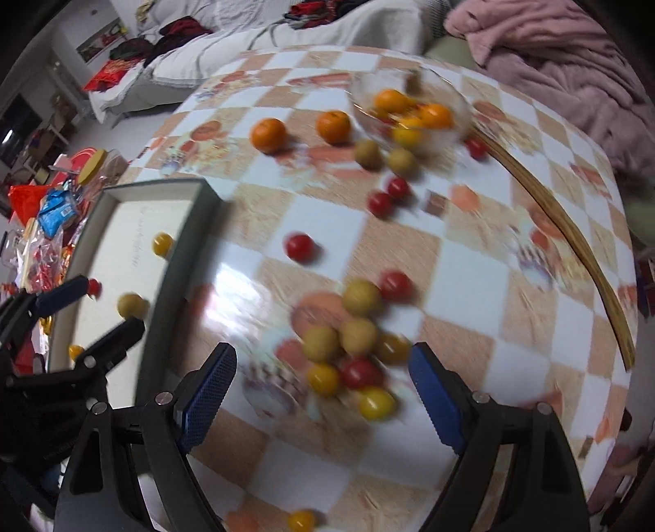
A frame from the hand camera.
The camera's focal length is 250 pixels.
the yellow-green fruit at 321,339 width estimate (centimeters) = 2
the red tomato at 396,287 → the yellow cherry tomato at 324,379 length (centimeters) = 8
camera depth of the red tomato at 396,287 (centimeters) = 16
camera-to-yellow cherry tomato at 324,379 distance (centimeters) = 15
